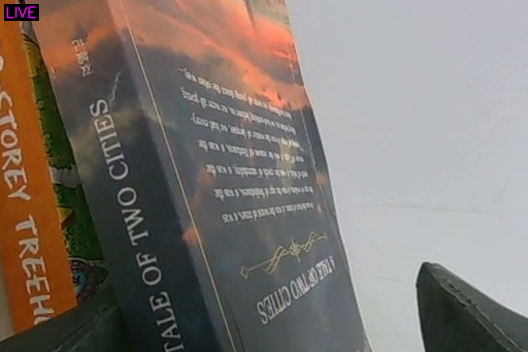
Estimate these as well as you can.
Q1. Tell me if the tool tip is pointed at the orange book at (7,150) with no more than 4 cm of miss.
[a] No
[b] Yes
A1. a

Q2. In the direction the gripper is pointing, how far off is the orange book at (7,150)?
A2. 1.5 cm

